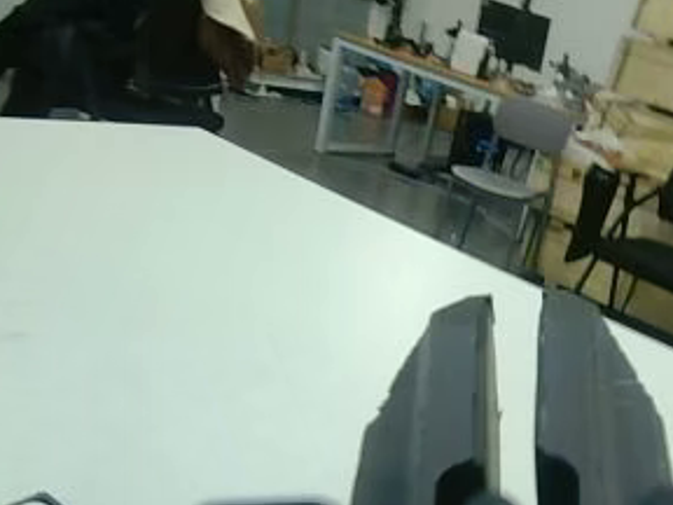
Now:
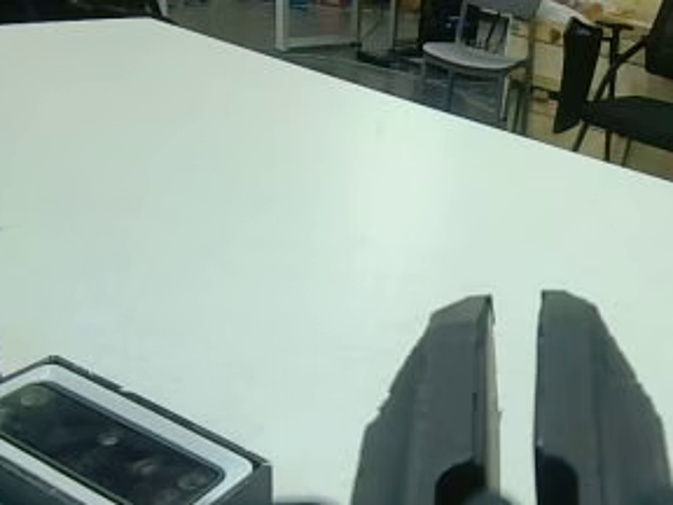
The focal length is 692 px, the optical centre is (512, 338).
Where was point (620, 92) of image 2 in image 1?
[631, 233]
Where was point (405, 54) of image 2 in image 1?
[434, 169]
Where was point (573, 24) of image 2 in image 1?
[594, 168]
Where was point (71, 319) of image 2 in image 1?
[66, 443]
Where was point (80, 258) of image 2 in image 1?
[87, 378]
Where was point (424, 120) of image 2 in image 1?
[438, 261]
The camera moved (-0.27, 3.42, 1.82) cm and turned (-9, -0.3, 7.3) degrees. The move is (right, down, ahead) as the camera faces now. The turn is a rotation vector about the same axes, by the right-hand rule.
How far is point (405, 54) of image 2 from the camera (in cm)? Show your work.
Same point in image 1: (434, 169)
Lens distortion: small
Without the rotation = (434, 169) rotated by (9, 0.3, -7.3) degrees = (405, 61)
Shift in y = 61 - 54 = 7 px, too small to triangulate
Depth ≈ 366.6 cm
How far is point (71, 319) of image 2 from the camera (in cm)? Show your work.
Same point in image 1: (66, 443)
Lens distortion: small
Without the rotation = (66, 443) rotated by (9, 0.3, -7.3) degrees = (89, 388)
Shift in y = 388 - 319 = 69 px
Pixels from centre = 388 - 338 = 50 px
Depth = (focal length × move down - pixels from centre × move ahead) / shift = (692 × 3.42 - 50 × 1.82) / 69 = (2366.64 - 91) / 69 = 2275.64 / 69 = 33.0 cm
